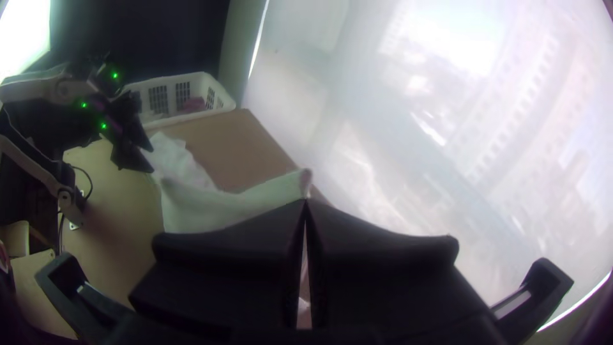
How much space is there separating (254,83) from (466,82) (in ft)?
3.47

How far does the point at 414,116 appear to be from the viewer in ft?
1.90

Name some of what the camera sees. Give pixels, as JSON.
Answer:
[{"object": "t-shirt", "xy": [204, 204]}]

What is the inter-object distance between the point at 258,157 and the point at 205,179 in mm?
189

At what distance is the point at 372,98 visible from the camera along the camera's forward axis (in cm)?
67.4

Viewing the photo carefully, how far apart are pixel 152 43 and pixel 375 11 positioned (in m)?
1.43

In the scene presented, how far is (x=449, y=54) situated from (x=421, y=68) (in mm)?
98

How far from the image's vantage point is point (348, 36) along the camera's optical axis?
68.1 centimetres

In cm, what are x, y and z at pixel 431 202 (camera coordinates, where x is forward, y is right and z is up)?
(58.0, 38.2, -17.1)

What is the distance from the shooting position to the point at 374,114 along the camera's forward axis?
0.68 m

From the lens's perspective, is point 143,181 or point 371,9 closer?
point 143,181

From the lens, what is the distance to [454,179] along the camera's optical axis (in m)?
0.51

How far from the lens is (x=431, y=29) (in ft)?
1.53

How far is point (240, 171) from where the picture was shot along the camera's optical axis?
59.8 centimetres

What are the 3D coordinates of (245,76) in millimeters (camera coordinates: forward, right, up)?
(1266, -379, 431)

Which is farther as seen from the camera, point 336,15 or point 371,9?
point 336,15

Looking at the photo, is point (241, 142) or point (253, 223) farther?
point (241, 142)

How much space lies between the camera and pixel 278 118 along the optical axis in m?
1.08
